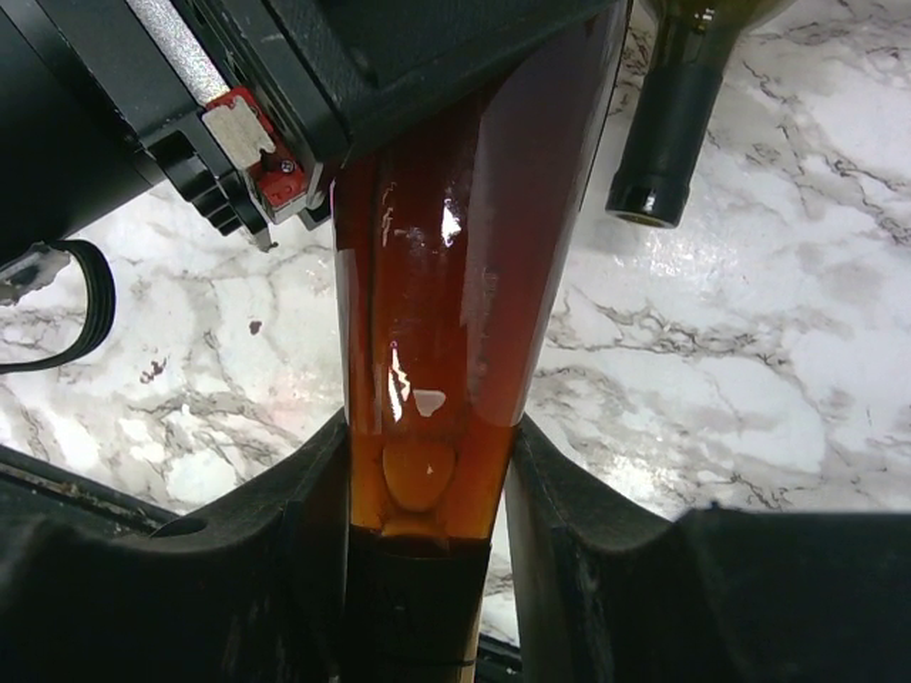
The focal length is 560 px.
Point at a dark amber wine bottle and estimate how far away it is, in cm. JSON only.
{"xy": [453, 219], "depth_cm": 10.2}
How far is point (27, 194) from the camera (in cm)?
9.5
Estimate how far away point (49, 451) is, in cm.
39.3
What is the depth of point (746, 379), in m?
0.294
